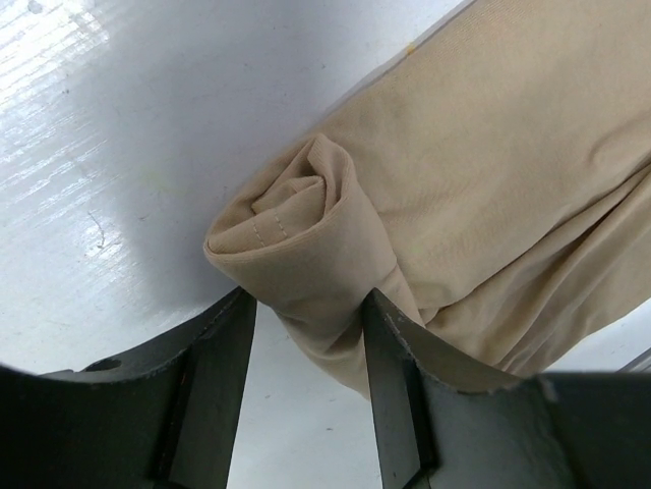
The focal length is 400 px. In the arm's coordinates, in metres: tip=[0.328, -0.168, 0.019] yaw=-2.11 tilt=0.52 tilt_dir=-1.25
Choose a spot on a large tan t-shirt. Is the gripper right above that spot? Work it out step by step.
Large tan t-shirt: pixel (475, 187)
Spot straight below the gripper: (308, 294)
Error right in the picture ≈ 0.073 m
Error up in the picture ≈ 0.031 m
Picture right, in the arm's axes = (cos(yaw), sin(yaw)) = (cos(-2.11), sin(-2.11)) = (-0.513, -0.858)
Picture up, in the arm's axes = (-sin(yaw), cos(yaw)) = (0.858, -0.513)
Move = error right × picture right + error up × picture up = 0.073 × (-0.513, -0.858) + 0.031 × (0.858, -0.513) = (-0.011, -0.079) m
Goal = tip + move = (0.328, -0.168) + (-0.011, -0.079) = (0.317, -0.247) m
Distance to move = √((-0.011)² + (-0.079)²) = 0.080 m
Lined up (within 0.02 m)? 0.080 ≥ 0.02, so no
